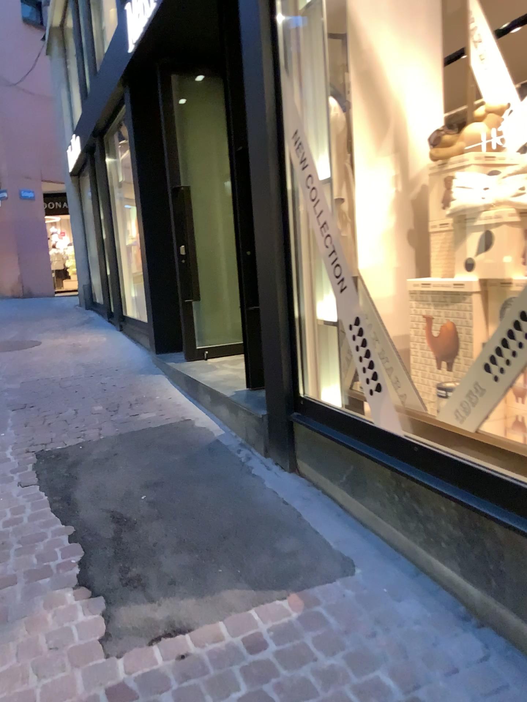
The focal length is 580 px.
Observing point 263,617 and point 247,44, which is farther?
point 247,44

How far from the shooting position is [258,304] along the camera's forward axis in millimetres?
3109

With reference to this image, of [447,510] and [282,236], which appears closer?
[447,510]

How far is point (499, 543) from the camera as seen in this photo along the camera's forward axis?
175 centimetres

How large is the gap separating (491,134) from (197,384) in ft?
8.51

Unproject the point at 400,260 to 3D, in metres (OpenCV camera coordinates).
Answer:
(0.77, -0.46, 3.24)

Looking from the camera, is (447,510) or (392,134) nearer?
(447,510)

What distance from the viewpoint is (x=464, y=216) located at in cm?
263

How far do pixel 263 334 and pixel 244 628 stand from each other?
154cm

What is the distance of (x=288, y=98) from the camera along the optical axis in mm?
2752

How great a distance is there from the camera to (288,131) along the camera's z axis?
9.07ft

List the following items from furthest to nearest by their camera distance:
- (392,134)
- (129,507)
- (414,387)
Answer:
(392,134)
(414,387)
(129,507)

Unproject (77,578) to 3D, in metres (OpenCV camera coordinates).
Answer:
(-0.70, 0.89, 2.19)

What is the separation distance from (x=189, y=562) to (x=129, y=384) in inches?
112

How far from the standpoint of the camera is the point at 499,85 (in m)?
2.86

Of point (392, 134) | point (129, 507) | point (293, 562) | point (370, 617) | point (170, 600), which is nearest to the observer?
point (370, 617)

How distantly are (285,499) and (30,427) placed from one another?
213 cm

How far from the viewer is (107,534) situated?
250 cm

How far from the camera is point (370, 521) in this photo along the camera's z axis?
7.91 ft

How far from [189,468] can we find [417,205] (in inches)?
74.8

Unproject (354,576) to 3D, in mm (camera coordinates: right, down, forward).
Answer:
(333, 845, 2105)

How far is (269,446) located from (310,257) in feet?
3.52

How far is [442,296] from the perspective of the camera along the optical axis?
2.84 metres
